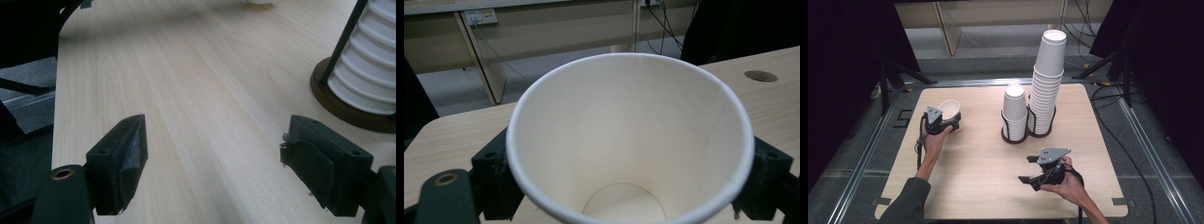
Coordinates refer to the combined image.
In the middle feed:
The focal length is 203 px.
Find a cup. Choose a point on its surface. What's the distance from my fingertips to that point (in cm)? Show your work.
Where the fingertips would meet: pixel (619, 125), depth ≈ 11.4 cm
Cup: pixel (628, 140), depth ≈ 13.1 cm
Ahead = object depth − fingertip depth = 13.1 − 11.4 = 1.7 cm
Right of the fingertips ≈ 0.7 cm
Down from the fingertips ≈ 1.1 cm
Total distance = √(ahead² + right² + down²) = √(1.7² + 0.7² + 1.1²) = 2.1 cm
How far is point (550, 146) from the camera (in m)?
0.094
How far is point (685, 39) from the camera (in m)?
1.412
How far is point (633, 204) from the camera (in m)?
0.148
